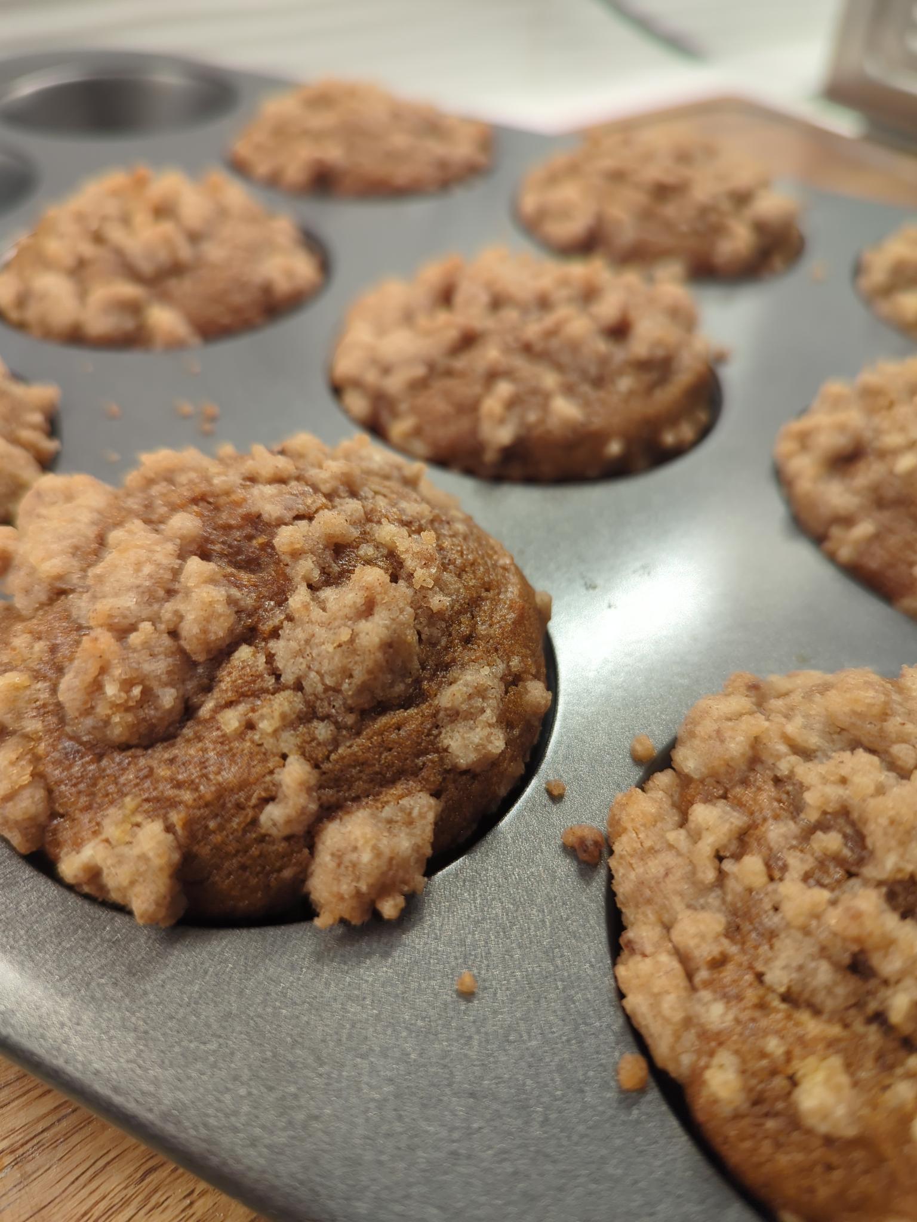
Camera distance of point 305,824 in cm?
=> About 18.1 centimetres.
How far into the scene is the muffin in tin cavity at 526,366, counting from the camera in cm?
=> About 23.8 centimetres.
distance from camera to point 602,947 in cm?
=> About 18.2 centimetres.
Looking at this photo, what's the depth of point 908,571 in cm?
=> About 22.1 centimetres.
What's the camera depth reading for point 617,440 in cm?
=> About 24.0 centimetres.
